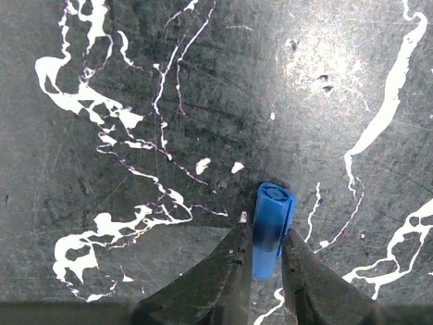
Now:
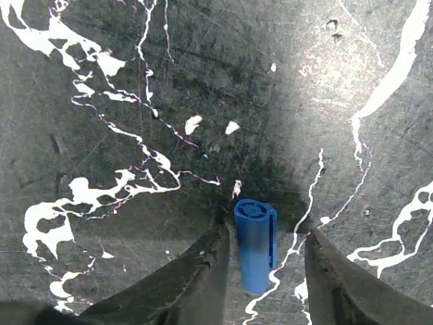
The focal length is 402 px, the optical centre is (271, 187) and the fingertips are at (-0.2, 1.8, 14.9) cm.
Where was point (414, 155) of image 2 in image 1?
[403, 185]
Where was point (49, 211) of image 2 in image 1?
[76, 242]
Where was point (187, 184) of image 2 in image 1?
[198, 216]
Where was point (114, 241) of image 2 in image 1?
[133, 266]
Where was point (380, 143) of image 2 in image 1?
[371, 176]
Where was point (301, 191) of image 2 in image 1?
[301, 219]
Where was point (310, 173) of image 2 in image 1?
[308, 203]
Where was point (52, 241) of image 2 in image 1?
[78, 267]
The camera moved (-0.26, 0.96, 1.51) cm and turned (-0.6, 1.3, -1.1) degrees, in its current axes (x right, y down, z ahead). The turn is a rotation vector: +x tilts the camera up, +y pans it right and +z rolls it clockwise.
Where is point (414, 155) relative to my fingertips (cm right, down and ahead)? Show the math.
Match in image 1: (403, 185)
Lens distortion: small
With the camera's turn undone = (403, 185) rotated by (0.6, -1.3, 1.1) degrees = (393, 183)
Disparity in y = 183 - 155 = 28 px
Pixels from centre = 183 - 187 = -4 px
Depth = (focal length * move down - pixels from centre * move ahead) / disparity = (402 * 0.96 - (-4) * 1.51) / 28 = (385.92 - (-6.04)) / 28 = 391.96 / 28 = 14.0 cm
Right of the camera = (x - centre x) * depth / focal length = (414 - 271) * 14.0 / 402 = 5.0 cm
Down from the camera = (y - centre y) * depth / focal length = (155 - 187) * 14.0 / 402 = -1.1 cm
Offset = (right, down, depth) - fingertips = (5.0, -1.1, 14.0) - (-0.2, 1.8, 14.9) = (5.2, -2.9, -0.9) cm
Is that point where the fingertips would close? no
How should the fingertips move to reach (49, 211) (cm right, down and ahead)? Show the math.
Match in image 1: (76, 242)
Lens distortion: small
With the camera's turn undone = (76, 242) rotated by (0.6, -1.3, 1.1) degrees = (64, 234)
Disparity in y = 234 - 211 = 23 px
Pixels from centre = 234 - 187 = 47 px
Depth = (focal length * move down - pixels from centre * move ahead) / disparity = (402 * 0.96 - 47 * 1.51) / 23 = (385.92 - 70.97) / 23 = 314.95 / 23 = 13.7 cm
Right of the camera = (x - centre x) * depth / focal length = (49 - 271) * 13.7 / 402 = -7.6 cm
Down from the camera = (y - centre y) * depth / focal length = (211 - 187) * 13.7 / 402 = 0.8 cm
Offset = (right, down, depth) - fingertips = (-7.6, 0.8, 13.7) - (-0.2, 1.8, 14.9) = (-7.4, -1.0, -1.2) cm
Is that point where the fingertips would close? no
